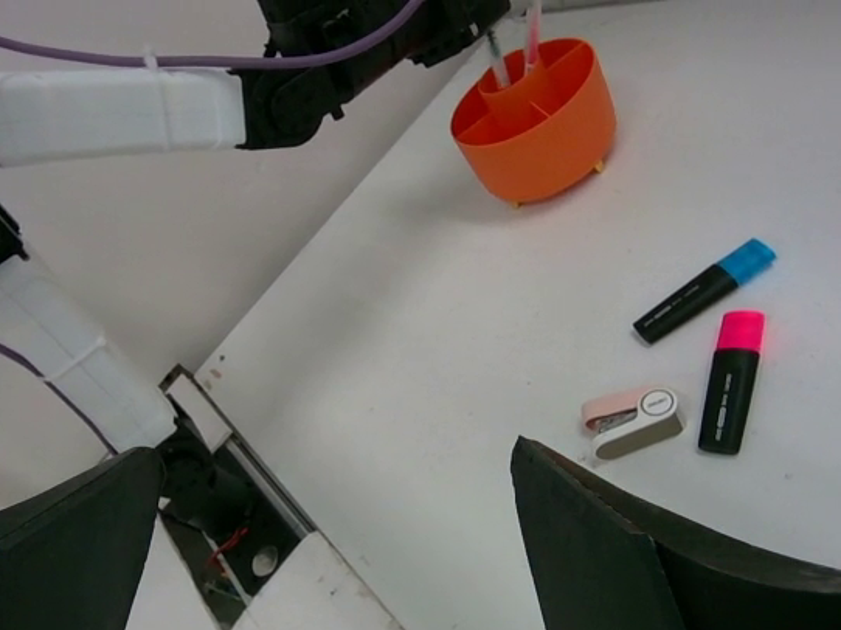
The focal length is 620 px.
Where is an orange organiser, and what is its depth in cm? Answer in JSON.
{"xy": [534, 135], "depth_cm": 54.9}
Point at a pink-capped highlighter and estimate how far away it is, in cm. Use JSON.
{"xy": [742, 332], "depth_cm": 41.4}
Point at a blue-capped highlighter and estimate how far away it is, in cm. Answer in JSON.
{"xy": [728, 275], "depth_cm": 44.5}
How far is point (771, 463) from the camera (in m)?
0.375
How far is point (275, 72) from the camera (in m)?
0.447
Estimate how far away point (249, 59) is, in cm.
43.6
